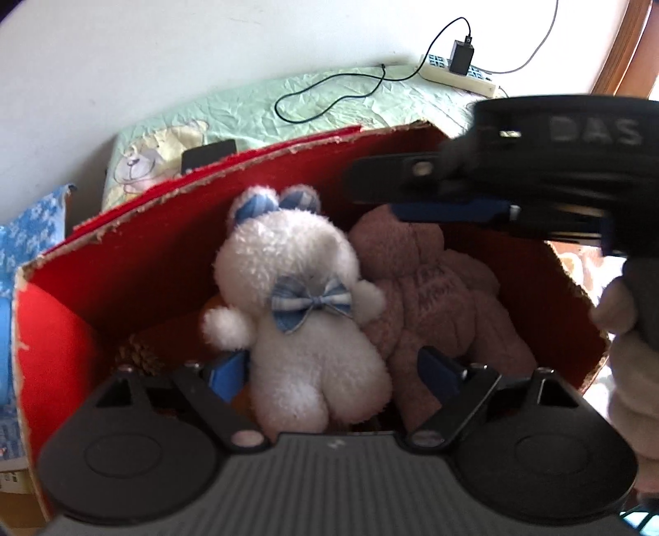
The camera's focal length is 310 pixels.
The depth of the spot at (365, 395) is 13.0 cm.
Looking through the camera, the spot at (496, 365) is about 16.3 cm away.
The z-distance from the camera to the spot at (390, 73) is 50.2 cm.
Between the spot at (184, 164) and the spot at (544, 312), the one closer to the camera is the spot at (544, 312).
